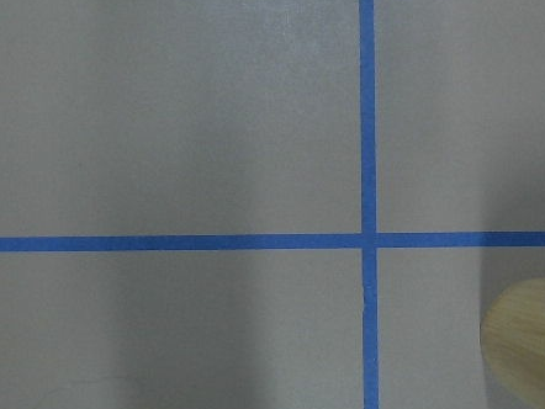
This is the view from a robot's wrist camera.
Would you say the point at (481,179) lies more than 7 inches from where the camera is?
Yes.
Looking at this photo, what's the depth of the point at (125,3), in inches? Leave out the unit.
15.9
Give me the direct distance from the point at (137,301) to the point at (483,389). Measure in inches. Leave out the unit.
9.4
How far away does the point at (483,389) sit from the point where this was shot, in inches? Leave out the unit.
14.4
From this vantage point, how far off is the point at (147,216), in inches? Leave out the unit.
15.4
